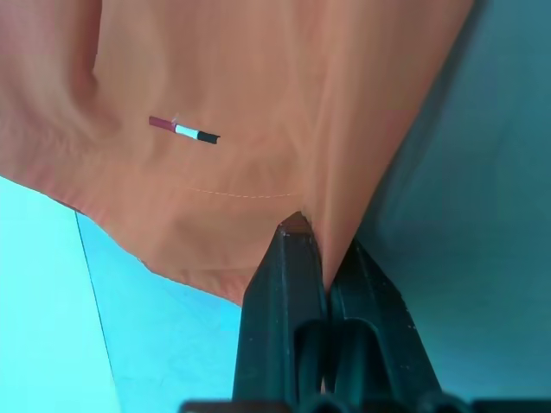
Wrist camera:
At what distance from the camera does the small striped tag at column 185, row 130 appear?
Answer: Looks like 111 millimeters.
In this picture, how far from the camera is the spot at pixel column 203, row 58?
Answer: It's roughly 98 millimeters from the lens.
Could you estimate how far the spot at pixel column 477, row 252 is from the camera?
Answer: The camera is 77 millimeters from the spot at pixel column 477, row 252.
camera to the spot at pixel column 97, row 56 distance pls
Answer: Estimated at 121 millimeters.
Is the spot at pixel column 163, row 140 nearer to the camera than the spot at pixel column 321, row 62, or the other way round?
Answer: The nearer one is the spot at pixel column 321, row 62.
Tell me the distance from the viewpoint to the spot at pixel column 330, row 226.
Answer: It's roughly 73 millimeters from the lens.
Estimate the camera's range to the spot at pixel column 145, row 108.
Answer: Looks like 117 millimeters.
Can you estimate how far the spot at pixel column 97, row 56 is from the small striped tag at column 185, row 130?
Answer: Close to 46 millimeters.
